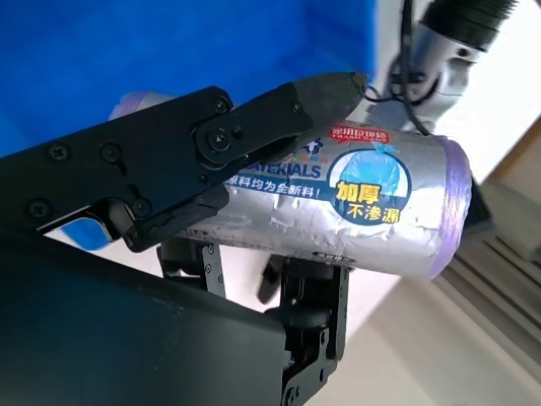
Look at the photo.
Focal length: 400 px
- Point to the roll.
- (372, 203)
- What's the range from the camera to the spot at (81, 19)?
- The camera is separated from the spot at (81, 19) by 252 millimeters.
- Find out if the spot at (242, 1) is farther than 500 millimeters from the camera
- No.
